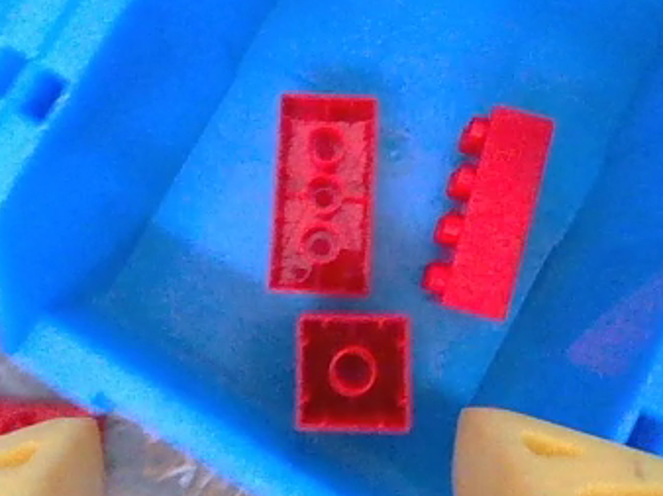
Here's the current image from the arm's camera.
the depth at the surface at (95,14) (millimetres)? 162 millimetres
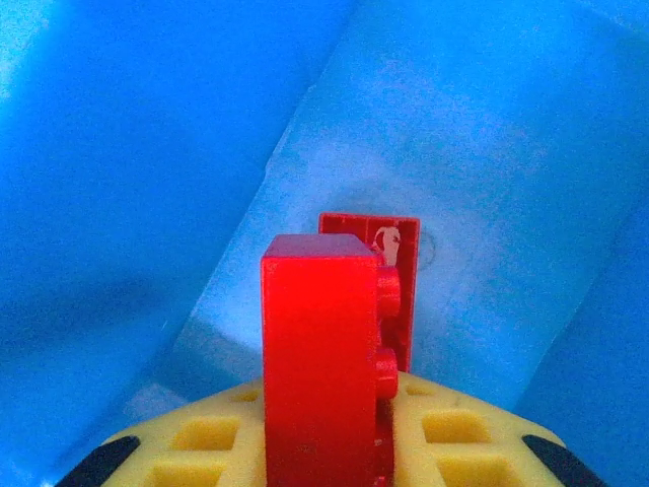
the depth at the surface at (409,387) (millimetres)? 82 millimetres
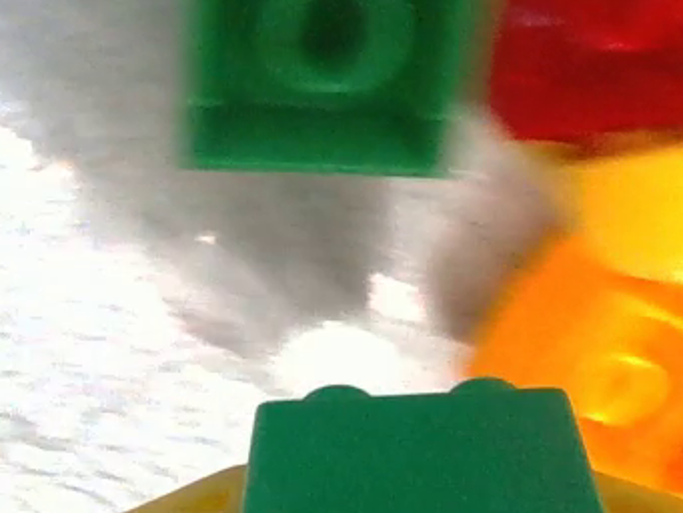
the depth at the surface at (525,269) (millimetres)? 132 millimetres
